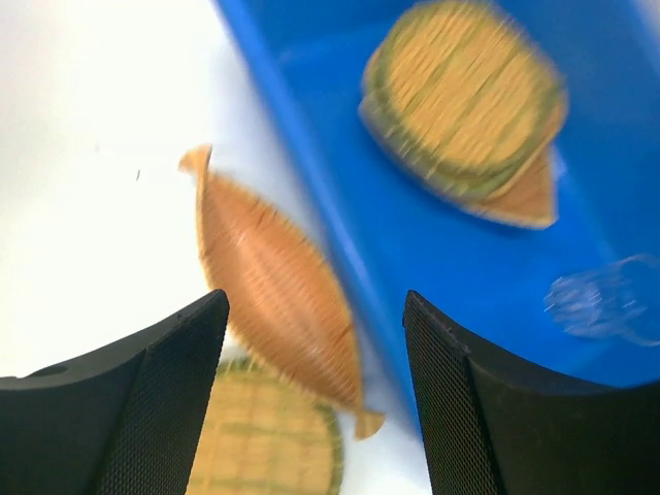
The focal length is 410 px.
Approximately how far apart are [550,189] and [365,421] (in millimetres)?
298

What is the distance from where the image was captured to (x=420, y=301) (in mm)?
128

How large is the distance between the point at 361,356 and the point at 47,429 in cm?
35.9

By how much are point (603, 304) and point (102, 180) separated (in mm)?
545

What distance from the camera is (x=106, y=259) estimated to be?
371 mm

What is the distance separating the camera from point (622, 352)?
431 millimetres

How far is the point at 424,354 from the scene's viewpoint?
11.1 centimetres

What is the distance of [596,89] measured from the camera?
1.381 ft

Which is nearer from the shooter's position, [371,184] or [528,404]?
[528,404]

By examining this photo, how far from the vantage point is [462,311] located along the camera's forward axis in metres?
0.43

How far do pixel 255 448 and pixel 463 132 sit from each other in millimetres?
348

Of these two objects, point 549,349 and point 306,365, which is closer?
point 306,365

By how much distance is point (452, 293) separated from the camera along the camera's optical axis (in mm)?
432

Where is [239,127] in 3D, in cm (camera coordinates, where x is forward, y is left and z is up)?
(41.8, 9.3, 12.8)

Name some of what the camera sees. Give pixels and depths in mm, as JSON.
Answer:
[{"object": "leaf-shaped tray", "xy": [272, 290], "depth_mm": 390}]

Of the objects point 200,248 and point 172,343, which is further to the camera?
point 200,248

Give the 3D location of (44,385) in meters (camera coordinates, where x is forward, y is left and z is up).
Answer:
(0.061, 0.044, -0.021)

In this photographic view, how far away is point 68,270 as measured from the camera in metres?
0.36
